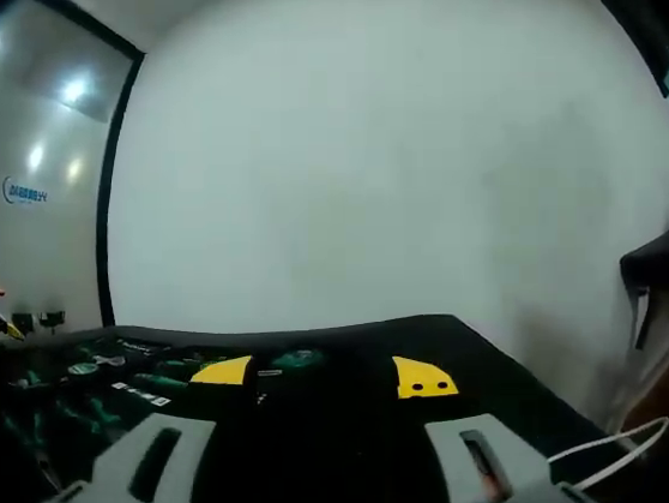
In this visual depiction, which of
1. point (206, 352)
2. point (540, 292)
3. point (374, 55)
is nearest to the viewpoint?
point (206, 352)

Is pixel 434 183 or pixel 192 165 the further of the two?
pixel 192 165

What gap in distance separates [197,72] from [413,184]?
939mm

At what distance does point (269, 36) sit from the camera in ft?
2.161

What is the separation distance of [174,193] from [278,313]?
20.88 inches

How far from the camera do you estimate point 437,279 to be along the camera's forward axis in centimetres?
54.1

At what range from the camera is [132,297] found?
75.1 centimetres

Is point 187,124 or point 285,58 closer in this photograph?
point 285,58

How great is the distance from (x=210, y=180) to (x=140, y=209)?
0.373 meters

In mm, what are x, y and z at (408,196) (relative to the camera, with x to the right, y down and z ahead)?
(170, -126, 558)

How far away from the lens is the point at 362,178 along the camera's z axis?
1.908 ft

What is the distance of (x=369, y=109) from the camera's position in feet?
1.902

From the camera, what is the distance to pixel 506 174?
500mm

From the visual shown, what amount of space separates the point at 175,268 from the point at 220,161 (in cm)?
36.6

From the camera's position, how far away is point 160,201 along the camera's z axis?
2.380 ft

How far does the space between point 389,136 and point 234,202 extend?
1.460 ft

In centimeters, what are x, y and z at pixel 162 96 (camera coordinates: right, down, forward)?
(-74.5, -67.4, 76.6)

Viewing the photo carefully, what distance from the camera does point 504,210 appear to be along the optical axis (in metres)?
0.504

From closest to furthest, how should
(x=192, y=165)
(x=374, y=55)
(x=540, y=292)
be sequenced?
(x=540, y=292), (x=374, y=55), (x=192, y=165)

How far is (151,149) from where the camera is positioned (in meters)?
0.752

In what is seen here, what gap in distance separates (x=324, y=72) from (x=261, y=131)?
0.842 feet

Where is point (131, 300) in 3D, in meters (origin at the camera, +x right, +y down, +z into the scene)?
(-0.795, 0.202, 0.753)

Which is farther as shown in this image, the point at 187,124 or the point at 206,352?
the point at 187,124
